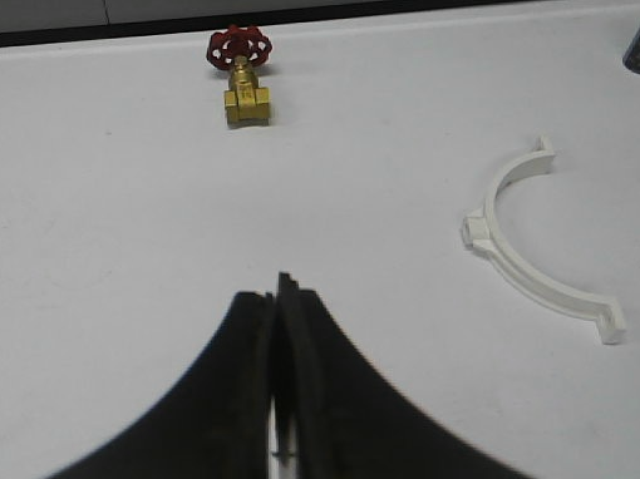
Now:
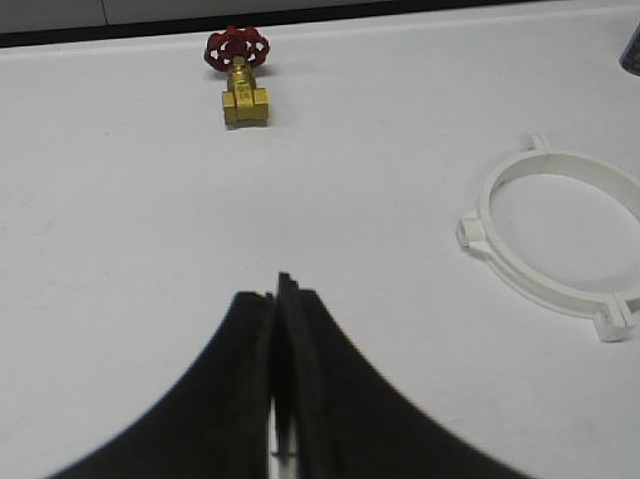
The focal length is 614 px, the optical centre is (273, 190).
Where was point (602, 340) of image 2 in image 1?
[604, 342]
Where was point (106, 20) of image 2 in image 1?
[107, 19]
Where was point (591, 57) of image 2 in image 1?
[594, 56]
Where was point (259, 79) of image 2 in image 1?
[261, 78]
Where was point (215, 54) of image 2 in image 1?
[217, 53]
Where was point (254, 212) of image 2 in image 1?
[255, 212]
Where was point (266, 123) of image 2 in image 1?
[268, 122]
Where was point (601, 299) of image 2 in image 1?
[604, 300]
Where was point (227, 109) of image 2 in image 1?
[229, 109]
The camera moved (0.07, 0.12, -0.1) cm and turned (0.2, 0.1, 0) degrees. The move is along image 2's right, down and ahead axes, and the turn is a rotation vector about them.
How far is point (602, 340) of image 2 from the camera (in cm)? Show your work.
Match in image 1: (604, 342)
Lens distortion: small
Without the rotation = (604, 342) rotated by (-0.2, -0.1, 0) degrees = (603, 344)
Disparity in y = 344 - 340 = 4 px, too small to triangulate
Depth ≈ 35.9 cm
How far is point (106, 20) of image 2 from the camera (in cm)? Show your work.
Match in image 1: (107, 19)
Lens distortion: small
Without the rotation = (107, 19) rotated by (-0.2, -0.1, 0) degrees = (106, 21)
Disparity in y = 21 - 20 = 1 px, too small to triangulate
Depth ≈ 53.6 cm
